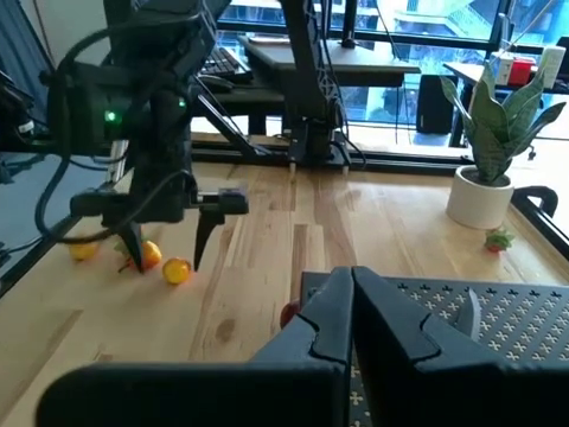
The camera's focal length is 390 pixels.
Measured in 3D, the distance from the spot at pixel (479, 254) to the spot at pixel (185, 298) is 41.0 centimetres.
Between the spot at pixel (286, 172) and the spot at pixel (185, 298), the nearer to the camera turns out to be the spot at pixel (185, 298).
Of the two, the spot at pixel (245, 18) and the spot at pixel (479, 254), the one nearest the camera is the spot at pixel (479, 254).
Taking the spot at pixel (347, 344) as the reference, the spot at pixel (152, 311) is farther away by 36.5 centimetres.
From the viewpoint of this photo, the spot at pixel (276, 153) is 78.8 centimetres away.
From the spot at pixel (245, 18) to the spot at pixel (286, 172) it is 305.7 centimetres.
